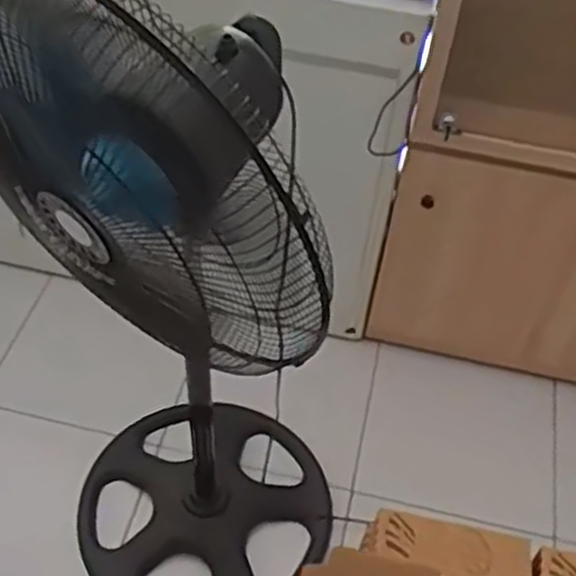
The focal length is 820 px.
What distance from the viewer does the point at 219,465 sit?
1598 mm

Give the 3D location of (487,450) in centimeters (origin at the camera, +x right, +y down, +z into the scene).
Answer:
(43.9, 35.7, 179.9)

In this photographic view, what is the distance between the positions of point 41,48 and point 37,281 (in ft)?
4.468

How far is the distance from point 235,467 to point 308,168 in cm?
59.4

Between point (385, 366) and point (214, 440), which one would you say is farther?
point (385, 366)

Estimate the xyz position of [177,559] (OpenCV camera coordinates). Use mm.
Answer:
(-202, 494, 1472)

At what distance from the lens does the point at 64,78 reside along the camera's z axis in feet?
2.249

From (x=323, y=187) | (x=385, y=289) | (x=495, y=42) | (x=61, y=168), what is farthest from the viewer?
(x=385, y=289)

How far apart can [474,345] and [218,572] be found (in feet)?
2.430

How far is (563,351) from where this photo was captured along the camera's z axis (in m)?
1.740

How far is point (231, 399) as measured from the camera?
1.696 m

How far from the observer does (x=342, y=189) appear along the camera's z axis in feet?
5.159

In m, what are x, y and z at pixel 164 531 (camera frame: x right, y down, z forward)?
(-0.230, 0.454, 1.509)

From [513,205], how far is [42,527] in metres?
1.067

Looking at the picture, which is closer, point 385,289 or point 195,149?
point 195,149

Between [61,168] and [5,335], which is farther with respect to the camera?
[5,335]

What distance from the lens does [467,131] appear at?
1449 millimetres

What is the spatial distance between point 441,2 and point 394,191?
0.358 metres

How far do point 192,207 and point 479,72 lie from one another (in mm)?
762

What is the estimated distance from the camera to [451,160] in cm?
147.4

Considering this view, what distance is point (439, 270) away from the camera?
5.499ft

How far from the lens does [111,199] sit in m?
0.810

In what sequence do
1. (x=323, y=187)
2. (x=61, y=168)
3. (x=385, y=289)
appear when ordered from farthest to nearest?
(x=385, y=289) > (x=323, y=187) > (x=61, y=168)
